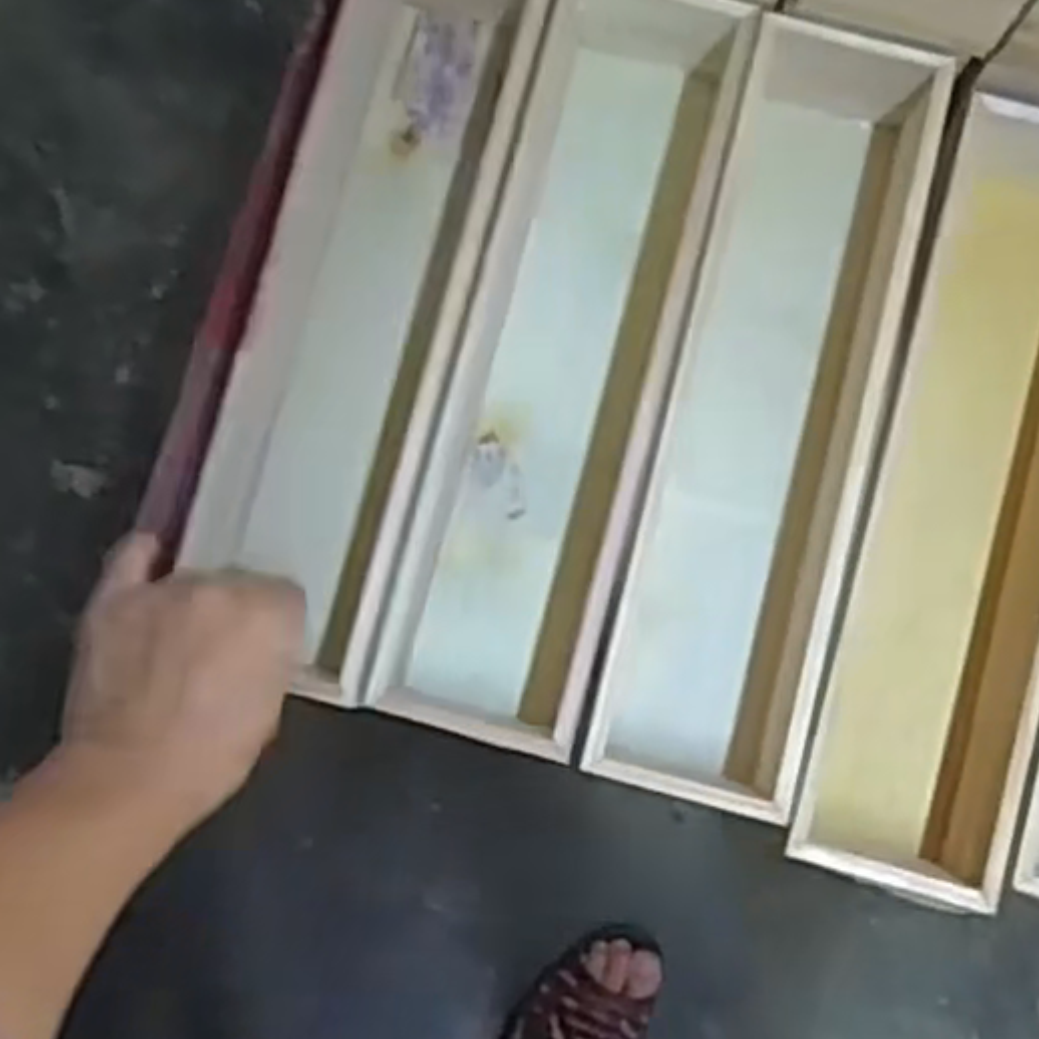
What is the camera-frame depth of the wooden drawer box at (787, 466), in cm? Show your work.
Edges: (858, 34), (680, 797)
Actual span across the line of sight: about 41.1 cm
Span in the image = sqrt((858 - 680)^2 + (797 - 34)^2) = 783 px
Focal length: about 1380 px
Distance = focal length * actual span / span in the image = 1380 * 41.1 / 783 = 72.4 cm
